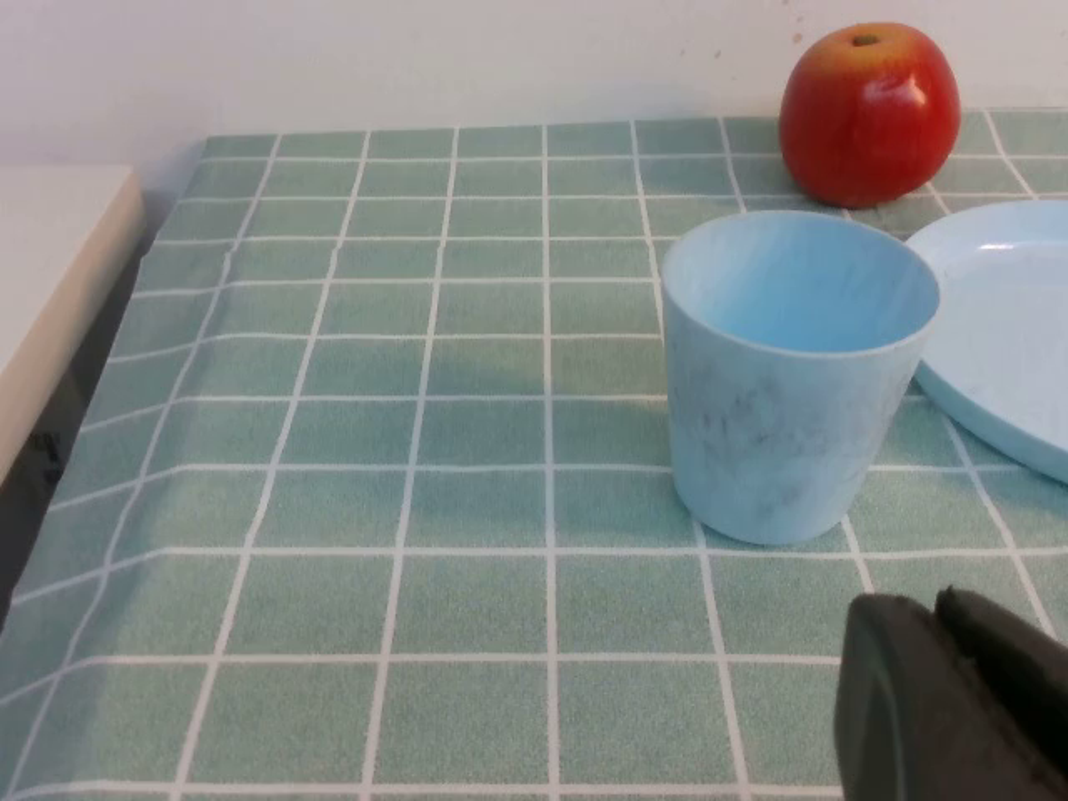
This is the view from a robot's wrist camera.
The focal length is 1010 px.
Prompt: Edge to edge, how wide is the cup? Roughly is fine.
Response: about 69 mm

Prompt: Next: overall length of the cup. Roughly is fine.
Response: about 106 mm

Prompt: Tell which is farther away: the plate or the cup.
Response: the plate

Prompt: For the log: distance between the cup at column 798, row 312 and the plate at column 995, row 357? Roughly is fine.
Response: about 123 mm

